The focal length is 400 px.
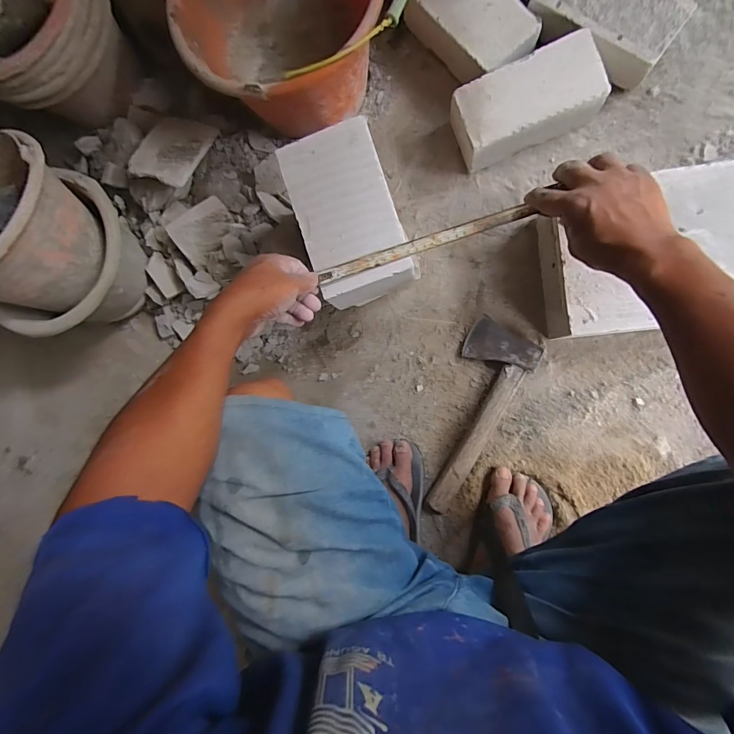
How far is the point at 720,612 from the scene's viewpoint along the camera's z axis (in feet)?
0.928

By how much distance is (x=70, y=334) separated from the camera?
0.741 metres

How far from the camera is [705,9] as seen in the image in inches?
23.32

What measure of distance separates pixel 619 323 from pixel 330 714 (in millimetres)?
529

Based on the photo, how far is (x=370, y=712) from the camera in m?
0.220

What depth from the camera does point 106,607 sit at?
0.673 feet

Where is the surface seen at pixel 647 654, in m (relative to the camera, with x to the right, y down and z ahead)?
(0.221, 0.226, 0.311)

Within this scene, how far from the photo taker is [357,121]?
484 mm

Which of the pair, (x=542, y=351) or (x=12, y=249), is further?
(x=542, y=351)

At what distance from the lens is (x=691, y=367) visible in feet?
1.054

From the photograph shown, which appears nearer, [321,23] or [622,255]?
[622,255]

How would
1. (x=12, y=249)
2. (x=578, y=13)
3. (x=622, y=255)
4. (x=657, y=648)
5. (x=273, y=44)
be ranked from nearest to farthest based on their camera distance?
(x=657, y=648) < (x=622, y=255) < (x=12, y=249) < (x=578, y=13) < (x=273, y=44)

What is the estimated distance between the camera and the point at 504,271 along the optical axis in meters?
0.640

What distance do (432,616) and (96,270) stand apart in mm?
649

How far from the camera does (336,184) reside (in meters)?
0.485

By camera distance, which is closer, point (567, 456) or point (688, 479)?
point (688, 479)

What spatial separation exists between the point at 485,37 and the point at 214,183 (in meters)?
0.484

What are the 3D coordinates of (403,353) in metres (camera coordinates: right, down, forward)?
(0.063, -0.023, 0.673)

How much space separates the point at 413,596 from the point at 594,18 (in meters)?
0.783

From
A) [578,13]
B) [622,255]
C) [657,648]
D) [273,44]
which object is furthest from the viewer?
[273,44]

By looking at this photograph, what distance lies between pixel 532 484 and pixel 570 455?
7.2cm

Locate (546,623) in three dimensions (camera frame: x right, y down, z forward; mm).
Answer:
(165, 235, 362)

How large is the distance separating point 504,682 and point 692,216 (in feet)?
1.866
